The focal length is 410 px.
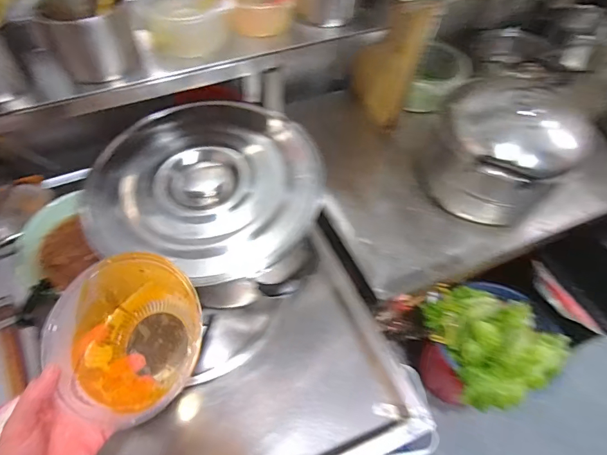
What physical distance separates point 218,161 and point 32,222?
31.8cm

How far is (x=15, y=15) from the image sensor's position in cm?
48.4

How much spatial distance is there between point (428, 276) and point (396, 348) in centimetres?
78.7

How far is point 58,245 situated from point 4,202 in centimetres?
11.5

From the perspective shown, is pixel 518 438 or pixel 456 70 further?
pixel 518 438

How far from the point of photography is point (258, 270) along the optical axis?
0.55 meters

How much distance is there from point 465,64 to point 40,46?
0.82 meters

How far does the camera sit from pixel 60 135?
78.0 cm

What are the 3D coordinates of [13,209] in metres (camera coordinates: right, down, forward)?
(-0.484, -0.029, 0.642)

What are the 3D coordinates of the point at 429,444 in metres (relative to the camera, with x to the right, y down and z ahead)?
(0.316, 0.551, 1.067)

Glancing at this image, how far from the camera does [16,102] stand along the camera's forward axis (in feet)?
1.86

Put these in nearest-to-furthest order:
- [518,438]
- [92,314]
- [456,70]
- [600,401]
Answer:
[92,314]
[456,70]
[518,438]
[600,401]

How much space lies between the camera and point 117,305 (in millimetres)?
403

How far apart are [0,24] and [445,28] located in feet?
3.16

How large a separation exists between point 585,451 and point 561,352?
71.1cm

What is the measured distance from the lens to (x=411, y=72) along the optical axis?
77.9cm

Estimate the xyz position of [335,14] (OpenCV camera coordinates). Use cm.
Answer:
(5.2, -36.1, 69.9)

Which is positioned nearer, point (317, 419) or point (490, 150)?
point (317, 419)

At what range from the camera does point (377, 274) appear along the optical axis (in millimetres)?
664

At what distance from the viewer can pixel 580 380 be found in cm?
155.3

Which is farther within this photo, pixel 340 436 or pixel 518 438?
pixel 518 438

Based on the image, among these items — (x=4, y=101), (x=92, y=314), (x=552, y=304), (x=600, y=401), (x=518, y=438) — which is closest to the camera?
(x=92, y=314)

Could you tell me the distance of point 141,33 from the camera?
1.933 ft
